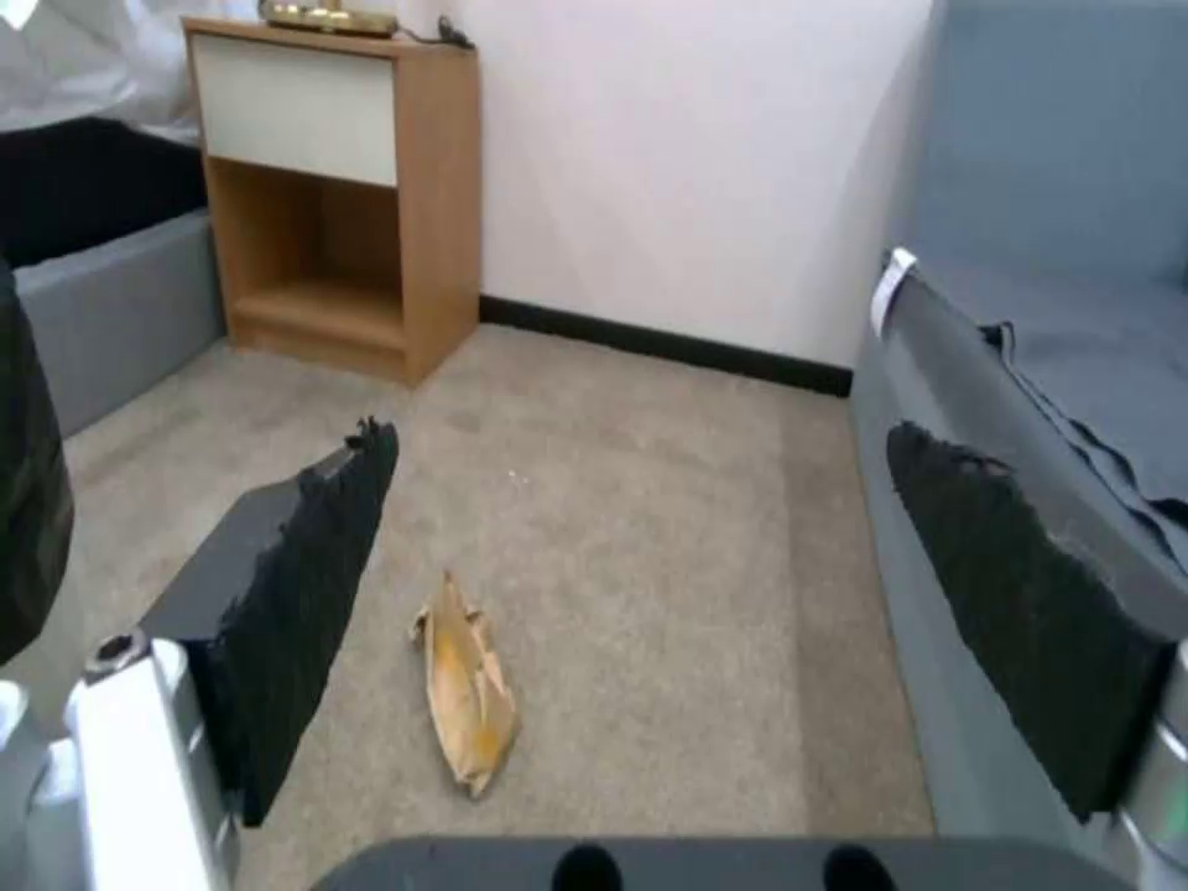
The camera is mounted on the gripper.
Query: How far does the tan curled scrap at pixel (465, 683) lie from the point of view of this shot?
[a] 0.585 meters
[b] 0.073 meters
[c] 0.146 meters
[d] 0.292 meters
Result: [a] 0.585 meters
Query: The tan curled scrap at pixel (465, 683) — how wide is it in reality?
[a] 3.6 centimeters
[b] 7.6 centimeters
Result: [b] 7.6 centimeters
